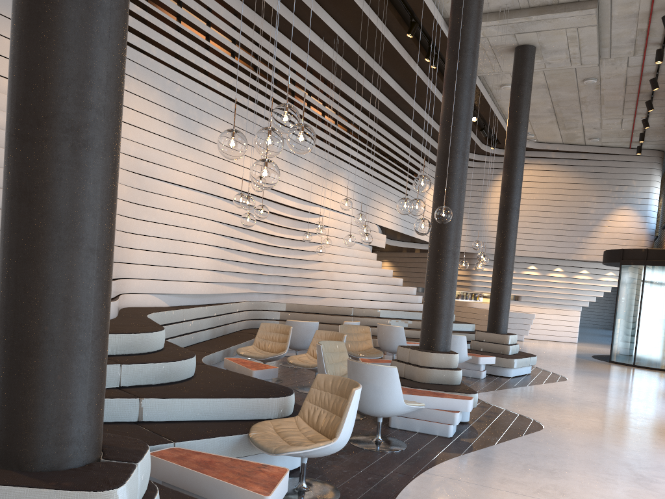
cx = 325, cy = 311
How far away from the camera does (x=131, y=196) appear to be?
677cm

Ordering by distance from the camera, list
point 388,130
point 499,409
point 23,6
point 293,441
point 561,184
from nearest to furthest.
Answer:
1. point 23,6
2. point 293,441
3. point 499,409
4. point 388,130
5. point 561,184

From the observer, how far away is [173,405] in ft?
12.9

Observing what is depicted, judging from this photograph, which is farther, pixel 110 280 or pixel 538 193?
pixel 538 193

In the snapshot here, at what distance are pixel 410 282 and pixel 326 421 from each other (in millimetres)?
17875

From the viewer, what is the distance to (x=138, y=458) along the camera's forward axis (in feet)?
7.07

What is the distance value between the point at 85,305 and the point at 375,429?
163 inches

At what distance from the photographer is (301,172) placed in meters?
10.4

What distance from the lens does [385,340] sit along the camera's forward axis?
388 inches

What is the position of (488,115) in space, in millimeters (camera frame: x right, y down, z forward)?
(4145, -4990, 14574)

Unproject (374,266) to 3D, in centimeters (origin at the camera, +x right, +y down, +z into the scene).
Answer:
(111, -104, 1311)

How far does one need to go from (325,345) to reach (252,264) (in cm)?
433

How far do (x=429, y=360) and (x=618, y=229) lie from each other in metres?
13.7

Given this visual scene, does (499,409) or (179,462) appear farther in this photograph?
(499,409)

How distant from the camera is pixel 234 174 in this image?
339 inches

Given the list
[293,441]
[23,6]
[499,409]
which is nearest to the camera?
[23,6]

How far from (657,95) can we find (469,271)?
7.68 metres

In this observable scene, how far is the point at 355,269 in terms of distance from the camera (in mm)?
12326

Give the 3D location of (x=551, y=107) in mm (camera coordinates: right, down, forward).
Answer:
(5589, -5045, 14171)

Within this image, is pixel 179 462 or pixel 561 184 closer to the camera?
pixel 179 462

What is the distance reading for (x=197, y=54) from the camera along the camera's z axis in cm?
776

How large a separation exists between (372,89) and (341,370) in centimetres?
771

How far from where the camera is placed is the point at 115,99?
2024 millimetres
